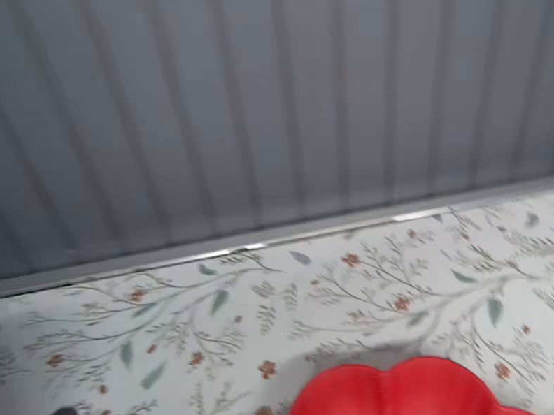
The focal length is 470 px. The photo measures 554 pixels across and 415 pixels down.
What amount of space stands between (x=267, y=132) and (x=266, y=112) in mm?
25

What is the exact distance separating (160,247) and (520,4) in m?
0.494

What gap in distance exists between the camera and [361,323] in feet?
1.553

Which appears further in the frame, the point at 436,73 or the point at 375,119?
the point at 375,119

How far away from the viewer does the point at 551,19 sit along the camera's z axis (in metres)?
0.464

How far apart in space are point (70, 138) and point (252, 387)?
298 millimetres

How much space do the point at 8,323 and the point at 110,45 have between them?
30.2 centimetres

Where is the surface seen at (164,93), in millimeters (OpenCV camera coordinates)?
(-112, -110, 481)

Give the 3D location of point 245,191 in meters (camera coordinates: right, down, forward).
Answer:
(-0.036, -0.020, 0.574)

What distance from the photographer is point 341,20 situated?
1.471 feet

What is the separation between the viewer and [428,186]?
599mm

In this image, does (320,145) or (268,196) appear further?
(268,196)

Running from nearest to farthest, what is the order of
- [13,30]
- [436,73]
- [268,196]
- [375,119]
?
[13,30] < [436,73] < [375,119] < [268,196]

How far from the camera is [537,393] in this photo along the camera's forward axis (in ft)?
1.314

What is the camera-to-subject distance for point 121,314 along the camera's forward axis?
52.4 centimetres

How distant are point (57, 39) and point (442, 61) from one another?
383 mm

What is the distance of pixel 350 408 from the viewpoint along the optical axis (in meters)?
0.385

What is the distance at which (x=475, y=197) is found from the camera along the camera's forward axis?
572 millimetres

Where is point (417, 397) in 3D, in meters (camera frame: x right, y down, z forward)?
(0.114, 0.140, 0.381)

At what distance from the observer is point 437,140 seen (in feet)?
1.810

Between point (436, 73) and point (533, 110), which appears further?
point (533, 110)

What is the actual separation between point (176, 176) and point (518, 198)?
41.1cm

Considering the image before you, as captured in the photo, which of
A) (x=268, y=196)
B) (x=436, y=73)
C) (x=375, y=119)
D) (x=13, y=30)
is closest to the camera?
(x=13, y=30)
